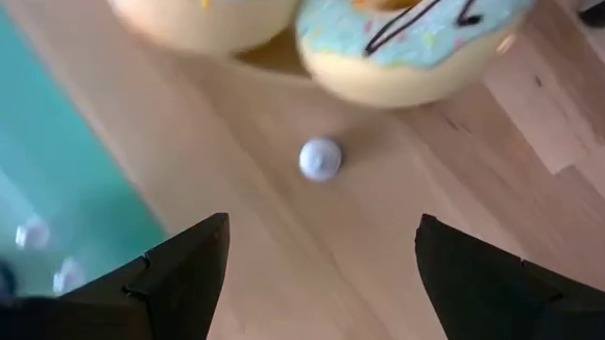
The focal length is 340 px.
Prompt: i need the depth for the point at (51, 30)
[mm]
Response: 196mm.

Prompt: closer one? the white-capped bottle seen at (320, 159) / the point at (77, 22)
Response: The white-capped bottle seen at (320, 159).

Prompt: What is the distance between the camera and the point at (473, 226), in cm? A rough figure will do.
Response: 17cm.

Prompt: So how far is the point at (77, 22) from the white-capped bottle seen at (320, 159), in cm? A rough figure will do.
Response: 17cm.

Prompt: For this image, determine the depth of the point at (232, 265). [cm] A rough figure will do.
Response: 19cm.

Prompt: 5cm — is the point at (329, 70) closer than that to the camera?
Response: Nope.

